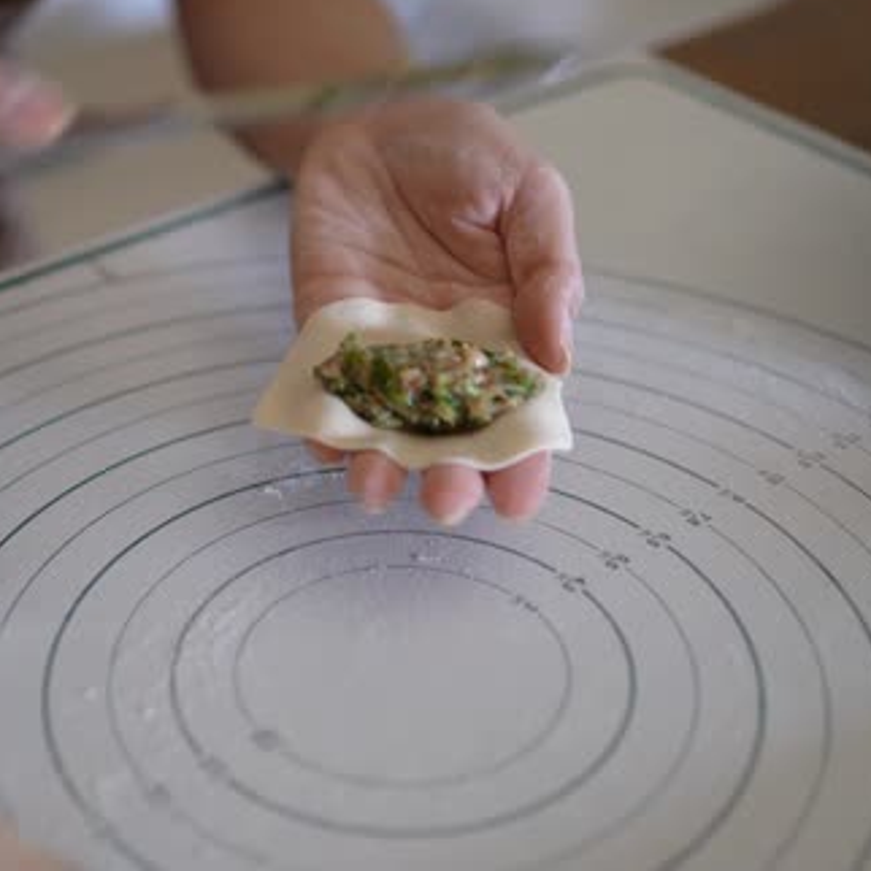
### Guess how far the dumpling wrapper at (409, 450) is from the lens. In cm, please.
About 61.8cm

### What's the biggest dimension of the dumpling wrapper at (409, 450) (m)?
About 0.090m

